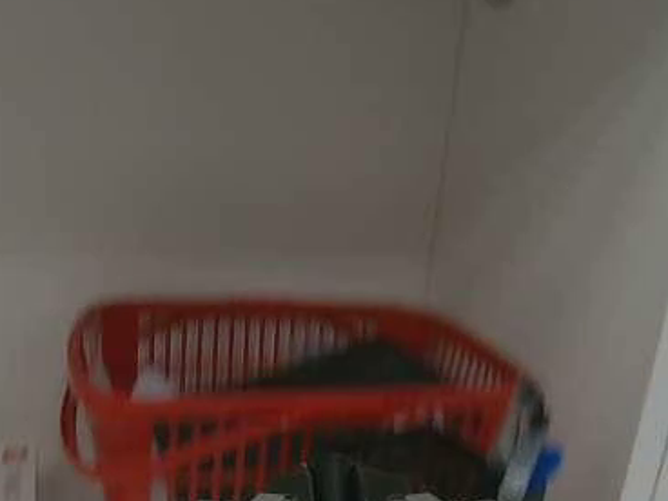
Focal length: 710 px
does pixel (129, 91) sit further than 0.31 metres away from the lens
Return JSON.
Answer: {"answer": true}
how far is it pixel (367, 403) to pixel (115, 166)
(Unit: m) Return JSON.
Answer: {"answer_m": 0.235}
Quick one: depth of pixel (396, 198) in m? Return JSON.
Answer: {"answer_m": 0.518}
